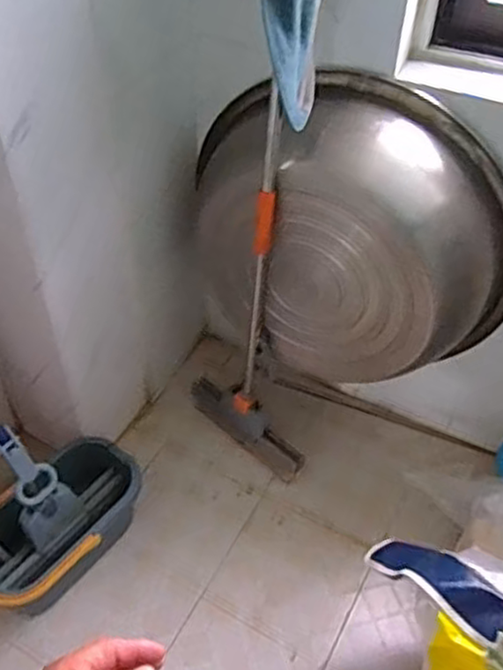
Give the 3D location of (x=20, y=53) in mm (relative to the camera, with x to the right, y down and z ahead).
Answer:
(-376, -458, 1057)

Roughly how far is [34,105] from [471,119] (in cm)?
84.2

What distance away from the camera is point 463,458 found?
1.833 meters

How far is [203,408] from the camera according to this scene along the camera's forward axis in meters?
1.955

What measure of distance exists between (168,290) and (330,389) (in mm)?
574

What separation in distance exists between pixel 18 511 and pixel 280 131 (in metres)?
1.014

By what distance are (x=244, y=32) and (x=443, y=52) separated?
41.7 centimetres

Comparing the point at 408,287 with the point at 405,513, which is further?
the point at 405,513

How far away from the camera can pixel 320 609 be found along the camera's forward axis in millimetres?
1595

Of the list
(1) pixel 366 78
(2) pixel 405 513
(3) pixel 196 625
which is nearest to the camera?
(1) pixel 366 78

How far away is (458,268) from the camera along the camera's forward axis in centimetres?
138.7

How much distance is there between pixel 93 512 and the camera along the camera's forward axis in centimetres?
158.9

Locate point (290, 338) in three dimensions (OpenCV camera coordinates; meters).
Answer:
(0.088, 0.008, 1.643)

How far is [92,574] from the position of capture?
1.608 metres

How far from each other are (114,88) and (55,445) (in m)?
0.897

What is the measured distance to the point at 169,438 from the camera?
6.263 feet

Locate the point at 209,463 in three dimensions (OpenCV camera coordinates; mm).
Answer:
(-120, 347, 1831)

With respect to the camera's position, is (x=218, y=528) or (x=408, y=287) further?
(x=218, y=528)

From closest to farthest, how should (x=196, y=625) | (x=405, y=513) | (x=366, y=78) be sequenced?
(x=366, y=78) → (x=196, y=625) → (x=405, y=513)

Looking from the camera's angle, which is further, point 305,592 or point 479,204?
point 305,592

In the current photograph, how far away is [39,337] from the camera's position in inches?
60.13

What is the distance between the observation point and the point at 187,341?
2058 mm

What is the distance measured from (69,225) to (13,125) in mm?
278
